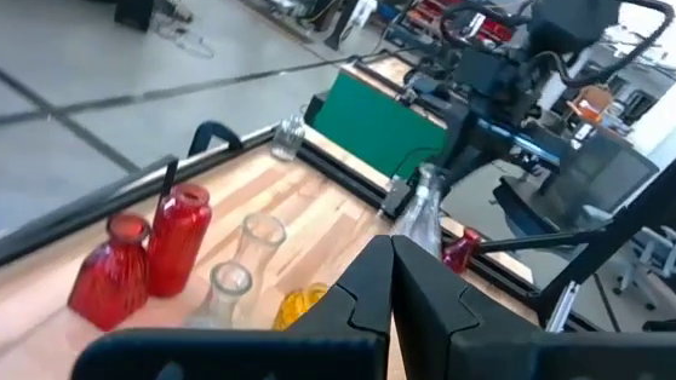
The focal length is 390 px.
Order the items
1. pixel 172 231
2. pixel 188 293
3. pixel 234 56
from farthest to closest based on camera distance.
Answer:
1. pixel 234 56
2. pixel 188 293
3. pixel 172 231

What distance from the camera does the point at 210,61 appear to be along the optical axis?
3.491 m

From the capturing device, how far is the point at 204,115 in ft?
8.915

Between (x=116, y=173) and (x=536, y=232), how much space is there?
224.0cm

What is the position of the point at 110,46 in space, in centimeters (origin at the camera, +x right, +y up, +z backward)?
(-164.0, 104.0, -289.2)

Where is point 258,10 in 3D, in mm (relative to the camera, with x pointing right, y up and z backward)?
(-1088, 2482, -5423)

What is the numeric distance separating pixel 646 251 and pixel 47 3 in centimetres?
516.6

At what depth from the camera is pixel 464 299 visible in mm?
67

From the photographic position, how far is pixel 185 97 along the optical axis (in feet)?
9.180

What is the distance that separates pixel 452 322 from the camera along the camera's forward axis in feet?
0.199

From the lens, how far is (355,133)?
194.4 centimetres

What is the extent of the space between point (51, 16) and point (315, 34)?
3.560 meters

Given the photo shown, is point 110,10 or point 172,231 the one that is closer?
point 172,231

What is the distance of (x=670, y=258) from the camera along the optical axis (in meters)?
3.107

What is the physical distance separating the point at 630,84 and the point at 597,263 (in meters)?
4.957

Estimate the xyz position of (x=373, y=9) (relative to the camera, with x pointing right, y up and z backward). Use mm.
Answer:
(479, 2403, -5143)

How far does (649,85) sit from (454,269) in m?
5.081

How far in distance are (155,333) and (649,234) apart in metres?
4.145

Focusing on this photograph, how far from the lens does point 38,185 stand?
5.392 ft

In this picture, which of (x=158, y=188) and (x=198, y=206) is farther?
(x=158, y=188)

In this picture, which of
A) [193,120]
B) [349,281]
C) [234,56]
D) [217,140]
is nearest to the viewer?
[349,281]

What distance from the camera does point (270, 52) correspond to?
4.484 metres

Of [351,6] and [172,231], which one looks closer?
[172,231]
